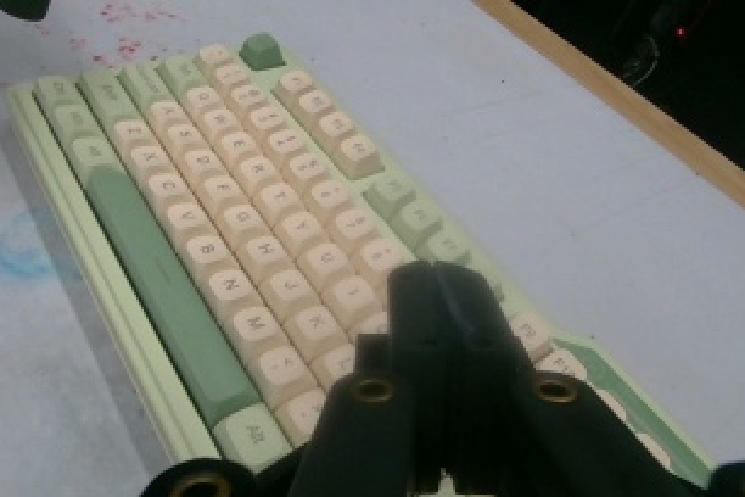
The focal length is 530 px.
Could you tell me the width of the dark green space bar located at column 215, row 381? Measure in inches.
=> 0.6 in.
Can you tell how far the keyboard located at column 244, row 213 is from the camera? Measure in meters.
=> 0.212 m.
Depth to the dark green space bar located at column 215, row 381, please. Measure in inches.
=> 6.6 in.
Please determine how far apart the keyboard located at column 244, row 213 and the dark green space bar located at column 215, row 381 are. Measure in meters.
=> 0.075 m.
